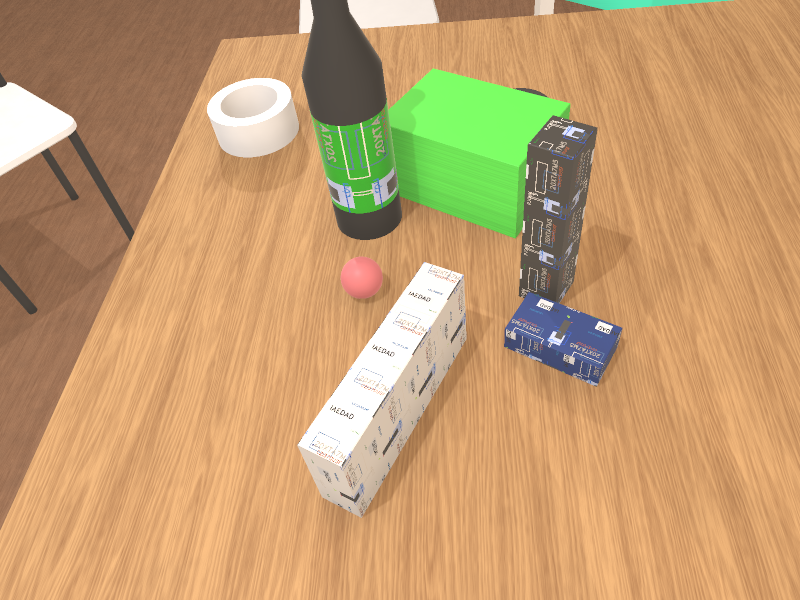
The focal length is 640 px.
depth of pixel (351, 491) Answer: 47 cm.
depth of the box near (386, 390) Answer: 47 cm.
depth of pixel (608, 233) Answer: 68 cm.
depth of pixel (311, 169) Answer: 81 cm.
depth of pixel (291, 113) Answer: 84 cm.
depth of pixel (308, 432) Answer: 46 cm.
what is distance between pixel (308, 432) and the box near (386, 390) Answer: Somewhere around 6 cm.
